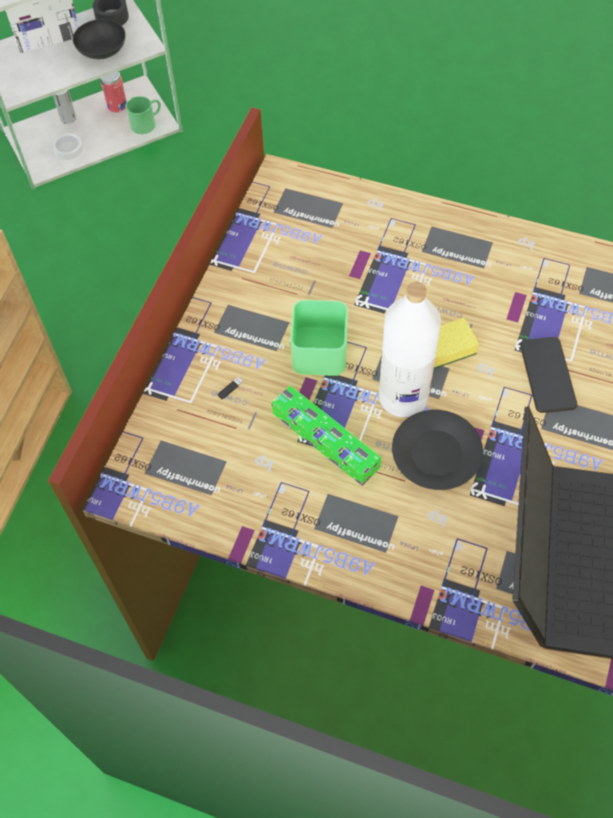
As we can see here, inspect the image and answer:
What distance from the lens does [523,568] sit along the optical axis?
1423 mm

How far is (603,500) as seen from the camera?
165.1 cm

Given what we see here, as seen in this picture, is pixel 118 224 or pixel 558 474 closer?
pixel 558 474

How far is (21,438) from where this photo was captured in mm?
2584

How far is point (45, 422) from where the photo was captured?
2753mm

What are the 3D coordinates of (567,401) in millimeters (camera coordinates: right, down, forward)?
(460, -13, 1753)

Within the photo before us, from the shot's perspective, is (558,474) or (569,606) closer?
(569,606)

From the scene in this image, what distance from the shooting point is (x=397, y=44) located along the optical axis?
3518 mm

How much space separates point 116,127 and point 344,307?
73.12 inches

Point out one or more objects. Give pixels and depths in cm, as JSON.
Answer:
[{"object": "box", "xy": [326, 435], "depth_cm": 169.1}, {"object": "sponge", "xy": [455, 343], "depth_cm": 178.7}]

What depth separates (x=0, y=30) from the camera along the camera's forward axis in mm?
3598

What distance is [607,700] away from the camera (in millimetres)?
2356

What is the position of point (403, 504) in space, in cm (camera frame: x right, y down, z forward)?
(16.2, 16.0, 166.9)

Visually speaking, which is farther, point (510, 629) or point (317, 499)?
point (317, 499)

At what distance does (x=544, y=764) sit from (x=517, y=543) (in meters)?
1.090

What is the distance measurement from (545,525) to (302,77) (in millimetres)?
2317

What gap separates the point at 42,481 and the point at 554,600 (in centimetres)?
156.7

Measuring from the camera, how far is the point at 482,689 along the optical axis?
237.5 cm
